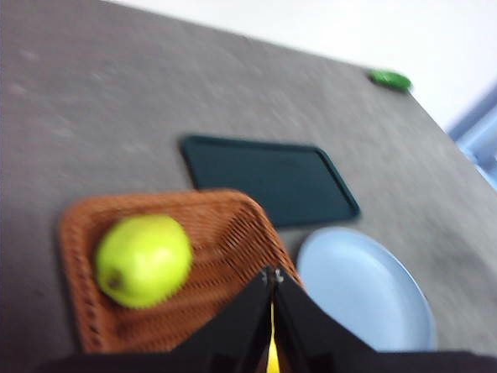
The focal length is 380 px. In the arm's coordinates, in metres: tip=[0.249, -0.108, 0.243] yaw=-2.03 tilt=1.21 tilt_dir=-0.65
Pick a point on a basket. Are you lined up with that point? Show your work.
Basket: pixel (225, 253)
Spot straight below the gripper: below the image
Offset right in the image ≈ 0.050 m
Offset up in the image ≈ 0.187 m
Image right, in the arm's axes = (cos(yaw), sin(yaw)) = (cos(-2.03), sin(-2.03)) = (-0.443, -0.896)
Image up, in the arm's axes = (-sin(yaw), cos(yaw)) = (0.896, -0.443)
Move = offset right × image right + offset up × image up = 0.050 × (-0.443, -0.896) + 0.187 × (0.896, -0.443) = (0.145, -0.128) m
Goal = tip + move = (0.249, -0.108) + (0.145, -0.128) = (0.394, -0.236) m
Distance to move = √(0.145² + (-0.128)²) = 0.193 m
Lined up (within 0.02 m)? 0.193 ≥ 0.02, so no
